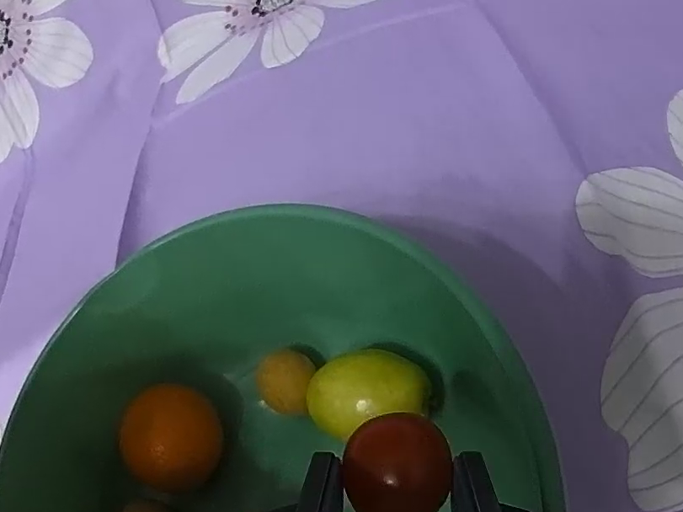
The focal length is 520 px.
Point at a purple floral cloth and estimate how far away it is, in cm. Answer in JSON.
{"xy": [640, 39], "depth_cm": 26.1}
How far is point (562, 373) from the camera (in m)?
0.187
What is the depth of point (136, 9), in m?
0.364
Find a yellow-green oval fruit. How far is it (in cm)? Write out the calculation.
Pixel: (364, 385)
Opposite edges: (307, 410), (424, 371)
Size in the image = √((424 - 307)² + (410 - 371)²) = 123 px
True size ≈ 4.5 cm
Depth = focal length · true size / size in the image = 520 · 4.5 / 123 = 19.0 cm
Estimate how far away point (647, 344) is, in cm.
18.2
